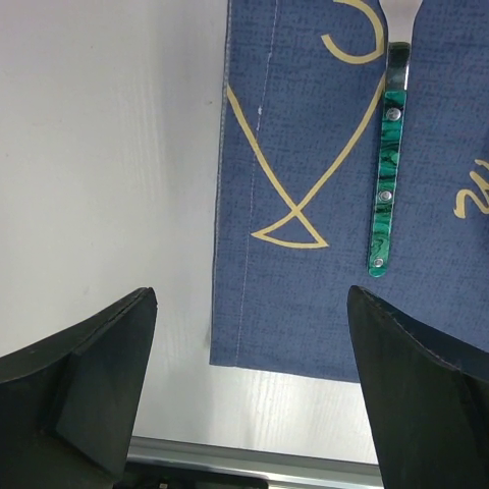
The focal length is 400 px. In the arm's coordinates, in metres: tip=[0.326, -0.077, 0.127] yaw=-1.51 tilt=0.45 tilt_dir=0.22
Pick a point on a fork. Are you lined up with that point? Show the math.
Fork: pixel (390, 150)
Spot straight below the gripper: (265, 203)
Gap right in the image ≈ 0.069 m
Gap up in the image ≈ 0.036 m
Image right, in the arm's axes = (cos(yaw), sin(yaw)) = (cos(-1.51), sin(-1.51)) = (0.061, -0.998)
Image up, in the arm's axes = (-sin(yaw), cos(yaw)) = (0.998, 0.061)
Move = gap right × image right + gap up × image up = 0.069 × (0.061, -0.998) + 0.036 × (0.998, 0.061) = (0.040, -0.067) m
Target = tip + move = (0.326, -0.077) + (0.040, -0.067) = (0.366, -0.144) m
Distance to move = √(0.040² + (-0.067)²) = 0.078 m
Lined up (within 0.02 m)? 0.078 ≥ 0.02, so no
